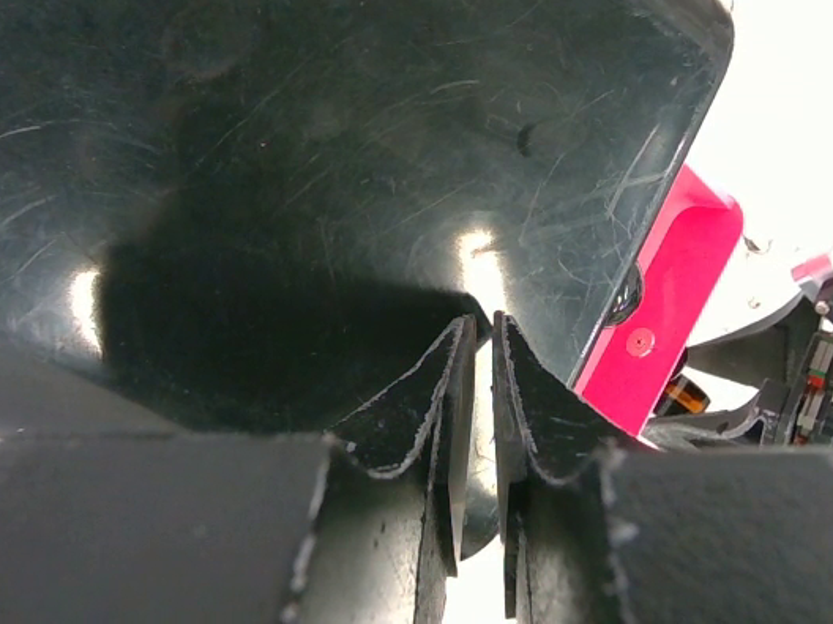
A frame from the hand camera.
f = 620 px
* **distance from fingertips to the black box at (365, 104):** 59 mm.
